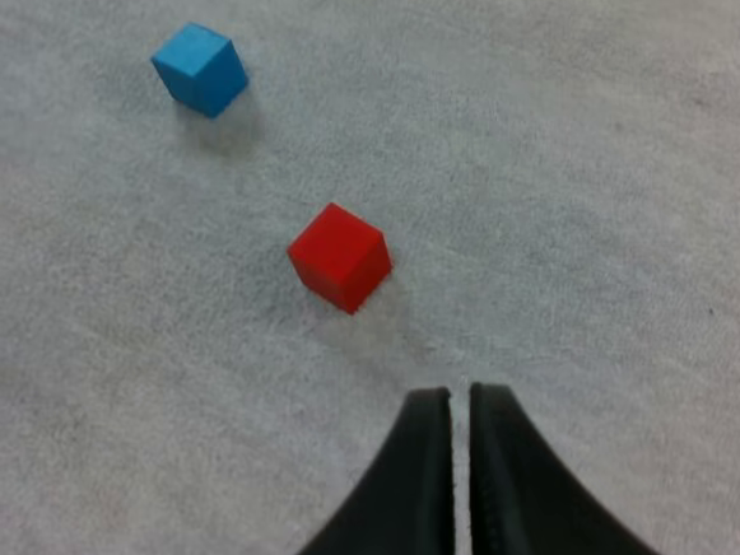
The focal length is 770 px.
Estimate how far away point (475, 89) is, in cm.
52.7
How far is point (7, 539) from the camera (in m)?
0.40
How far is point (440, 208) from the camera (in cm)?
47.7
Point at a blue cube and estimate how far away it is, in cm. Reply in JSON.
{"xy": [199, 69], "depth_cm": 51.2}
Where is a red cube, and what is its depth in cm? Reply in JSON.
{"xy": [340, 257], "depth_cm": 42.1}
